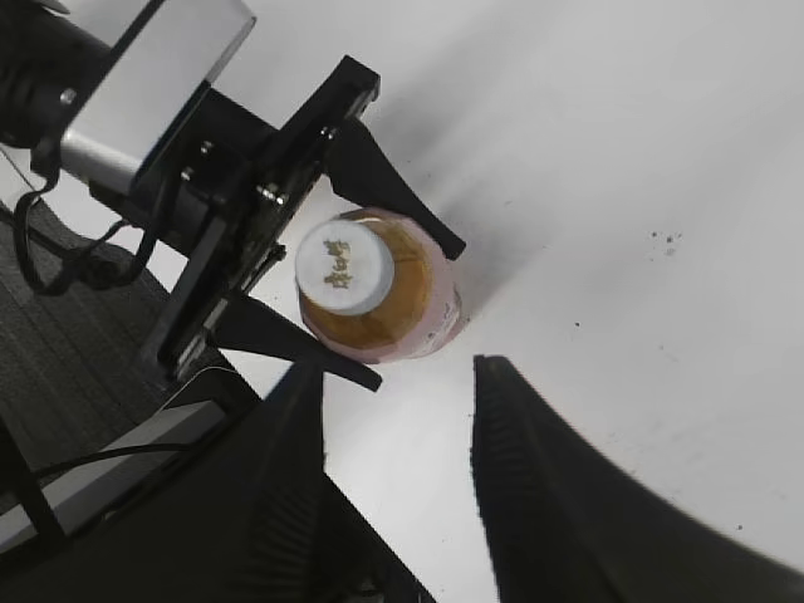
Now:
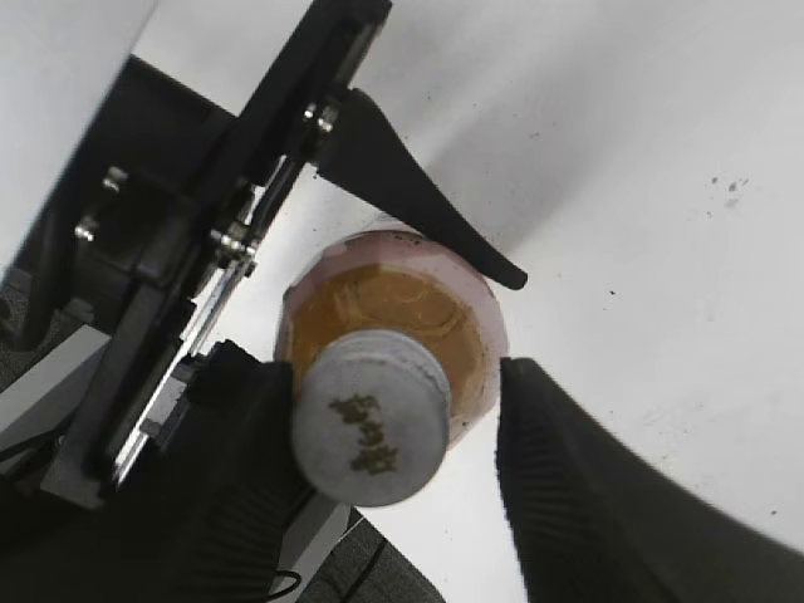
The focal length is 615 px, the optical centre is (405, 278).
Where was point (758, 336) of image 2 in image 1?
[703, 362]
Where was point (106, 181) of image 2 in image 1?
[201, 148]
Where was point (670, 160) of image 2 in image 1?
[615, 219]
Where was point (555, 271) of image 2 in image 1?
[529, 307]
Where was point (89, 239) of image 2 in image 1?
[188, 179]
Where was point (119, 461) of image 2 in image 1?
[181, 361]
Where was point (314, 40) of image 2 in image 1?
[329, 90]
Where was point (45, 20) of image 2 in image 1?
[192, 28]
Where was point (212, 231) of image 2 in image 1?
[258, 186]
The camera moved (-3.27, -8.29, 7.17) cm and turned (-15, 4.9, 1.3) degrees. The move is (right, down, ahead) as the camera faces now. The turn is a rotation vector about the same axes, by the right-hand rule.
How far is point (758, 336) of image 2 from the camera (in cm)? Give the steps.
Match in image 1: (703, 362)
Lens distortion: small
With the camera's turn undone = (703, 362) rotated by (15, -4.9, -1.3) degrees = (640, 194)
Shift in y = 194 - 336 = -142 px
Pixels from centre = 194 - 278 = -84 px
Depth = (focal length × move down - pixels from centre × move ahead) / shift = (615 × (-8.29) - (-84) × 7.17) / (-142) = (-5098.35 - (-602.28)) / (-142) = -4496.07 / (-142) = 31.7 cm
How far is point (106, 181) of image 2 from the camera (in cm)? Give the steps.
Match in image 1: (201, 148)
Lens distortion: small
With the camera's turn undone = (201, 148) rotated by (15, -4.9, -1.3) degrees = (111, -37)
Shift in y = -37 - 181 = -218 px
Pixels from centre = -37 - 278 = -315 px
Depth = (focal length × move down - pixels from centre × move ahead) / shift = (615 × (-8.29) - (-315) × 7.17) / (-218) = (-5098.35 - (-2258.55)) / (-218) = -2839.8 / (-218) = 13.0 cm
